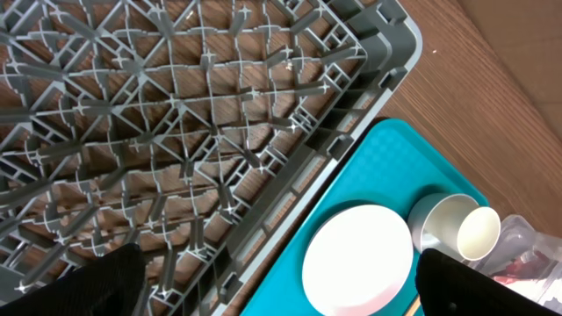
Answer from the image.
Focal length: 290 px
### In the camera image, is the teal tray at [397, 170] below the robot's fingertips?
no

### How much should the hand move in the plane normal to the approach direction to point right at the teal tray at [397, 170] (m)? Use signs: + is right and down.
[0.181, 0.140]

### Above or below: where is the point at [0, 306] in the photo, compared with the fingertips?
below

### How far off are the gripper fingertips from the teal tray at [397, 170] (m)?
0.395

